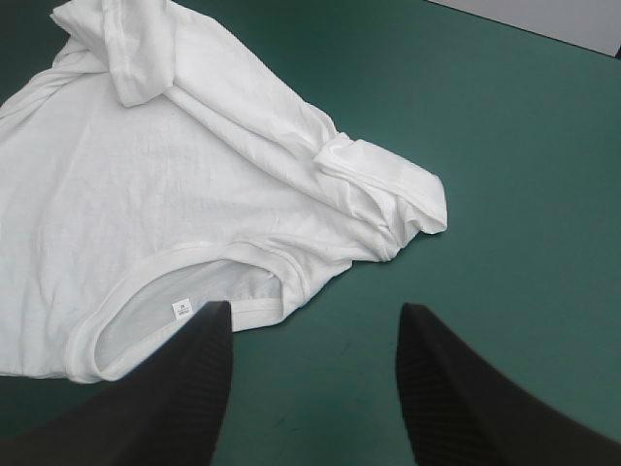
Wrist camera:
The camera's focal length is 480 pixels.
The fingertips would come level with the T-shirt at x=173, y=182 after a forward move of 358 millimeters.
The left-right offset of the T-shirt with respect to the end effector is 139 millimeters to the left.
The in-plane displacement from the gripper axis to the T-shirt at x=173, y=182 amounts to 139 millimeters to the left and 71 millimeters down.
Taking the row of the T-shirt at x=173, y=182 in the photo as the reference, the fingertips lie below it.
